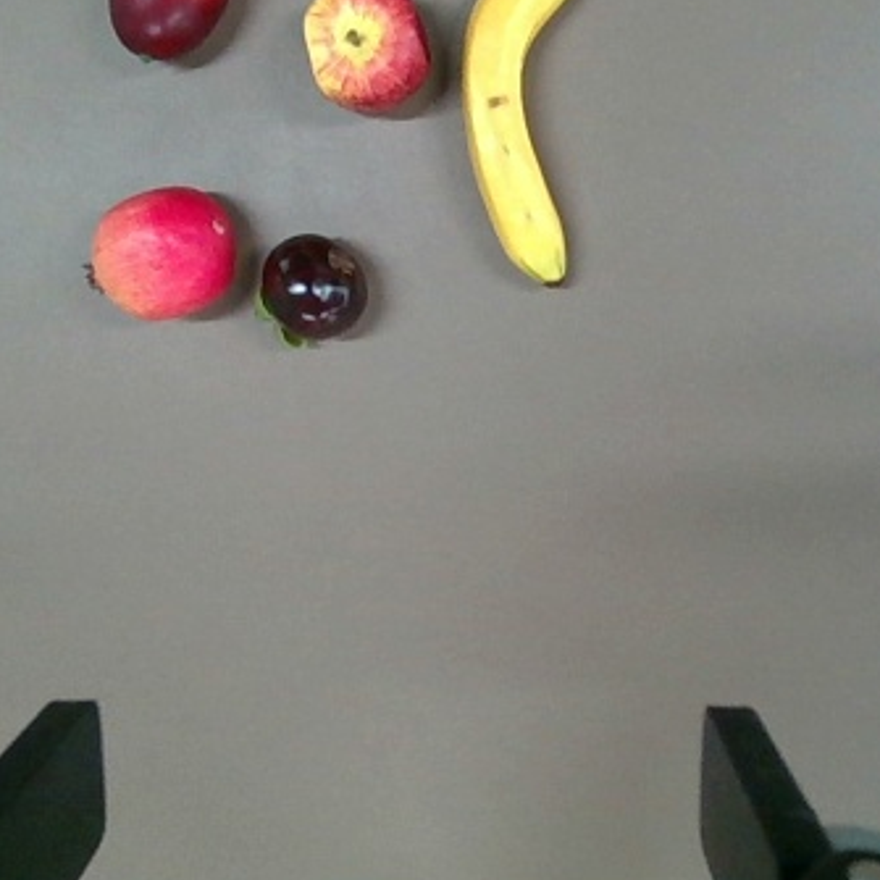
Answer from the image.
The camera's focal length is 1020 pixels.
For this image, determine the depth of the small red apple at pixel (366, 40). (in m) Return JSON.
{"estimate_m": 0.53}
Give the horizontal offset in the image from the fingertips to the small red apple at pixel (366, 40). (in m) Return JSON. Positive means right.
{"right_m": -0.04}
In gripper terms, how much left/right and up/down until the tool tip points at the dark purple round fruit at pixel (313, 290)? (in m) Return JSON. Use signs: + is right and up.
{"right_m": -0.07, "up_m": 0.07}
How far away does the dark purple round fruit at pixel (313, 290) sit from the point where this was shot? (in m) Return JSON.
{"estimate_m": 0.57}
